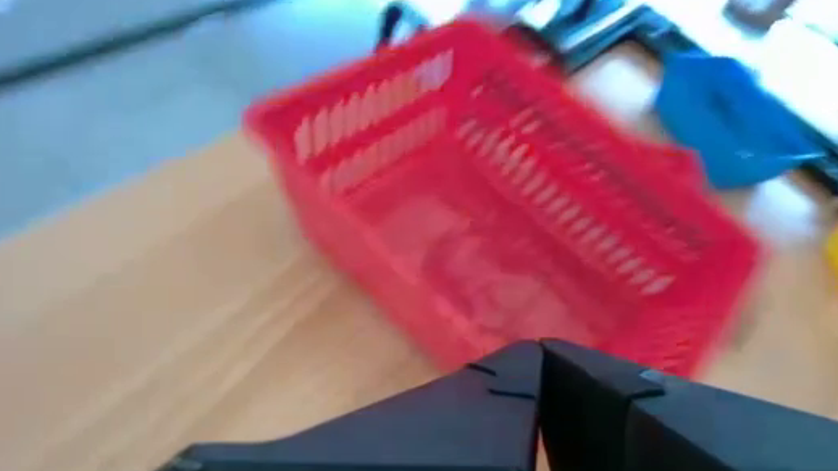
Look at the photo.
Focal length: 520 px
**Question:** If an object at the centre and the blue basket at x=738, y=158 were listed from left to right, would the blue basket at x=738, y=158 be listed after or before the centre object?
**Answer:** after

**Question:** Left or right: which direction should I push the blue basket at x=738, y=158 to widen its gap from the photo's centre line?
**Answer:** right

